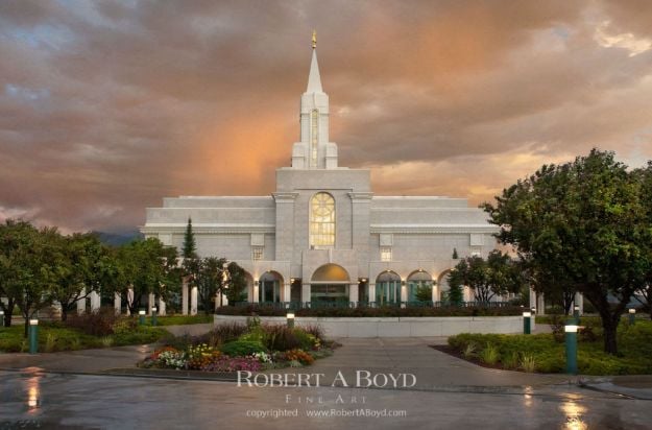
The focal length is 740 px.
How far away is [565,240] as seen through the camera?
71.8 feet

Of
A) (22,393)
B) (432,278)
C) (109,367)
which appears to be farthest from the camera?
(432,278)

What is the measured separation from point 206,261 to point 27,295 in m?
31.1

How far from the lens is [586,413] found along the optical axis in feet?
42.9

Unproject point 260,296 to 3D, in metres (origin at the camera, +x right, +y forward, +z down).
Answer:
(-6.75, 75.75, 8.41)

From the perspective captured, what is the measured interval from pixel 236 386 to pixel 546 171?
13211 mm

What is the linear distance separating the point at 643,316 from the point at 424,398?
146 ft

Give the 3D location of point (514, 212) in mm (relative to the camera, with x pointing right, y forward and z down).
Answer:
(6062, 23688, -84)

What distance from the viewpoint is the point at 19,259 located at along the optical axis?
29.9 m

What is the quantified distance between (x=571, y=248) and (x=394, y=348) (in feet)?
30.0

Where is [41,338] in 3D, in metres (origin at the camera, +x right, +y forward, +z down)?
(-10.77, 27.91, 4.68)

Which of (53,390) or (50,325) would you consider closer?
(53,390)

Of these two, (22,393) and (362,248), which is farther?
(362,248)

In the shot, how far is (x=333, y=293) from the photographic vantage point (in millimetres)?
71188

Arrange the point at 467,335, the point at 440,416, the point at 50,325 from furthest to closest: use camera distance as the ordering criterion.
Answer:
the point at 50,325 > the point at 467,335 > the point at 440,416

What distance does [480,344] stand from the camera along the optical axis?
24625 mm

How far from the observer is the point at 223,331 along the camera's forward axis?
23.9 meters

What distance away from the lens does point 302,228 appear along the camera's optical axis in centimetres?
7562

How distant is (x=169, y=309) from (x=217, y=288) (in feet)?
42.5

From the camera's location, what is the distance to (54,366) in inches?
828

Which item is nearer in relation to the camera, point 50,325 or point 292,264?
point 50,325

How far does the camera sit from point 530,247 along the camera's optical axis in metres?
24.0

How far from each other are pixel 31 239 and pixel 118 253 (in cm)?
1095
